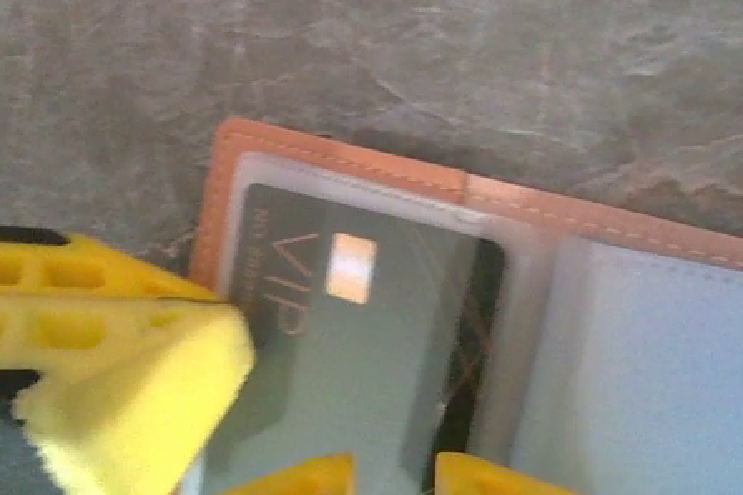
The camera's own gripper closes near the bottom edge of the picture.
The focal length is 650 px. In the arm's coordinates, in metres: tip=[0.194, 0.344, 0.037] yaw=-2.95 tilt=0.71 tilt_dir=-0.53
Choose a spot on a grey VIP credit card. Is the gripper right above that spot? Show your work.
Grey VIP credit card: at (356, 381)
Where the gripper would land: (452, 452)
Error right in the picture ~ -0.019 m
Error up in the picture ~ 0.010 m
Picture right, in the arm's axes = (cos(yaw), sin(yaw)) = (cos(-2.95), sin(-2.95)) = (-0.982, -0.190)
Picture up, in the arm's axes = (-sin(yaw), cos(yaw)) = (0.190, -0.982)
Move = error right * picture right + error up * picture up = -0.019 * (-0.982, -0.190) + 0.010 * (0.190, -0.982) = (0.021, -0.006) m
Goal = tip + move = (0.194, 0.344) + (0.021, -0.006) = (0.215, 0.338) m
Length of the move = sqrt(0.021**2 + (-0.006)**2) = 0.022 m
Lined up (within 0.02 m)? 0.022 >= 0.02, so no
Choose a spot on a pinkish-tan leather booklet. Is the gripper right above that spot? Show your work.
Pinkish-tan leather booklet: at (356, 163)
Where the gripper would land: (452, 452)
Error right in the picture ~ -0.022 m
Error up in the picture ~ 0.049 m
Picture right, in the arm's axes = (cos(yaw), sin(yaw)) = (cos(-2.95), sin(-2.95)) = (-0.982, -0.190)
Picture up, in the arm's axes = (-sin(yaw), cos(yaw)) = (0.190, -0.982)
Move = error right * picture right + error up * picture up = -0.022 * (-0.982, -0.190) + 0.049 * (0.190, -0.982) = (0.031, -0.044) m
Goal = tip + move = (0.194, 0.344) + (0.031, -0.044) = (0.225, 0.300) m
Length of the move = sqrt(0.031**2 + (-0.044)**2) = 0.054 m
Lined up (within 0.02 m)? 0.054 >= 0.02, so no
